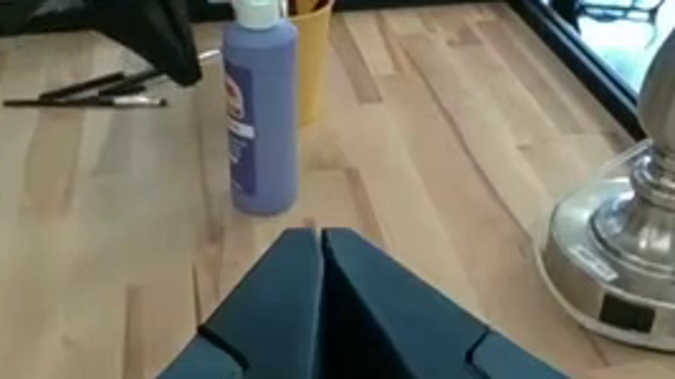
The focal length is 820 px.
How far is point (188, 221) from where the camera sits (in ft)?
1.919

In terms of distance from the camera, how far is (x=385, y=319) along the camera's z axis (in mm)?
80

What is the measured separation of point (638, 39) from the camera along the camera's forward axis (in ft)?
8.685

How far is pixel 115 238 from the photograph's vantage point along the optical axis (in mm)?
566

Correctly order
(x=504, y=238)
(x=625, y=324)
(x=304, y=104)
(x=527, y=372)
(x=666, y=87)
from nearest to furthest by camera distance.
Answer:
1. (x=527, y=372)
2. (x=666, y=87)
3. (x=625, y=324)
4. (x=504, y=238)
5. (x=304, y=104)

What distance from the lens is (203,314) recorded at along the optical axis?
509 millimetres

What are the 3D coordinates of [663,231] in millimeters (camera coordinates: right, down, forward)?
(186, 23, 497)

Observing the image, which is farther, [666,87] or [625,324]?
[625,324]

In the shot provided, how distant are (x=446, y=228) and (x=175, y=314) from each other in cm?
19.8

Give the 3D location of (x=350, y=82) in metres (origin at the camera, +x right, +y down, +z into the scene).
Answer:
(0.010, -0.099, 0.758)

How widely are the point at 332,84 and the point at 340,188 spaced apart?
166mm

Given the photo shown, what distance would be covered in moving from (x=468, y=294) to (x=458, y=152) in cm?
16.3

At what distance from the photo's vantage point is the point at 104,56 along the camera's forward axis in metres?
0.798

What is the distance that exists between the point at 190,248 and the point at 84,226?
0.082 metres

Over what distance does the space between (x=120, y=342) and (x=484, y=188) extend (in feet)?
0.950

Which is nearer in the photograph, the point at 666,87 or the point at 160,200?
the point at 666,87

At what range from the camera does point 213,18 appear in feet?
2.850

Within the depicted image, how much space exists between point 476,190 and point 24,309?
32.9cm

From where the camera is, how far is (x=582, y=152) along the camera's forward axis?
2.190 ft

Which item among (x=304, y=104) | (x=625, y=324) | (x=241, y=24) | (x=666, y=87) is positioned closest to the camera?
(x=666, y=87)

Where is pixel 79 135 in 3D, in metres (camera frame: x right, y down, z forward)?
(-0.218, -0.046, 0.675)

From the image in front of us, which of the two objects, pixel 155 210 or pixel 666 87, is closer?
pixel 666 87

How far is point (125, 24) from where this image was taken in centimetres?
50.6
